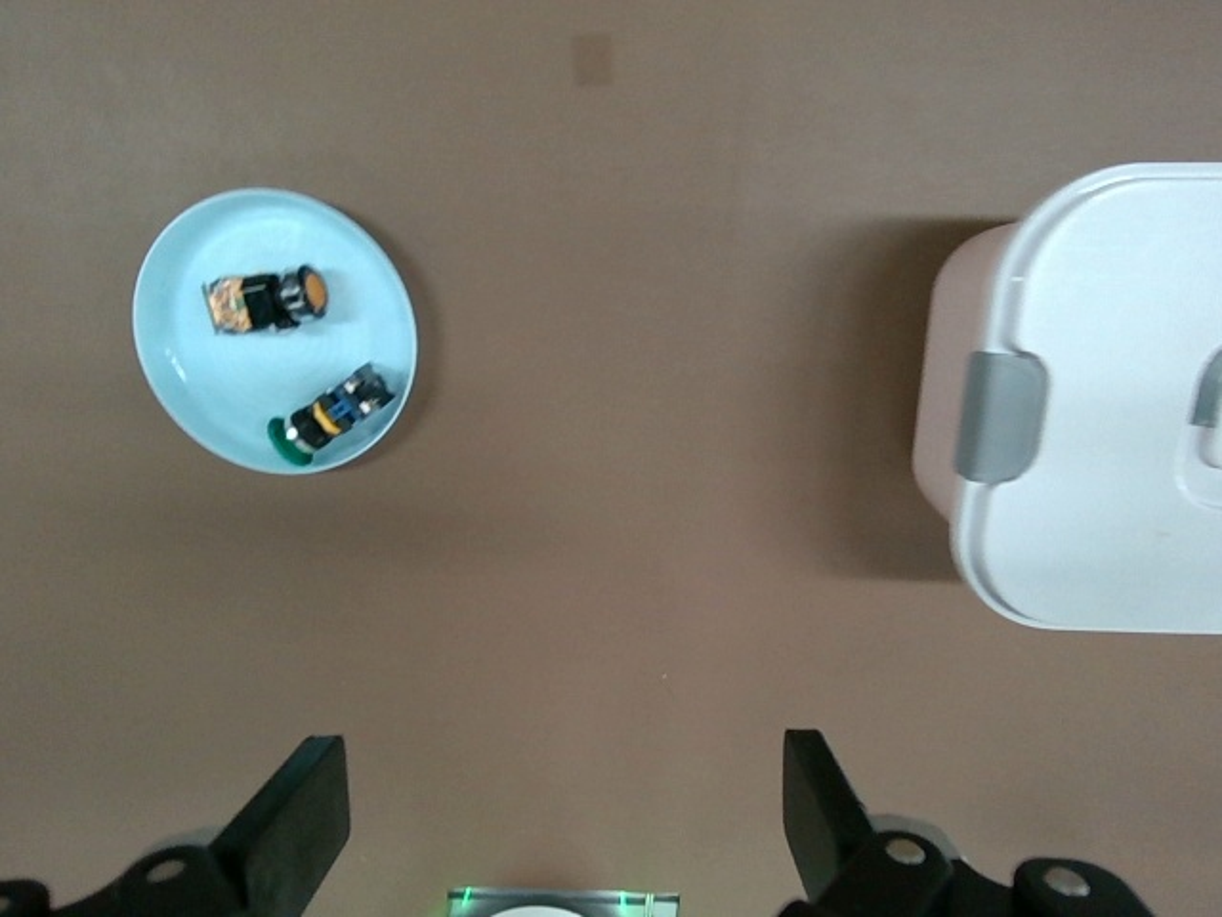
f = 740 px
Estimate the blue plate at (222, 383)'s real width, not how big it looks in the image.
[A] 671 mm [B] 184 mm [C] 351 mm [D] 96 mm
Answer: B
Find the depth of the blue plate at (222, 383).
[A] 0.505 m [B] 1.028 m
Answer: A
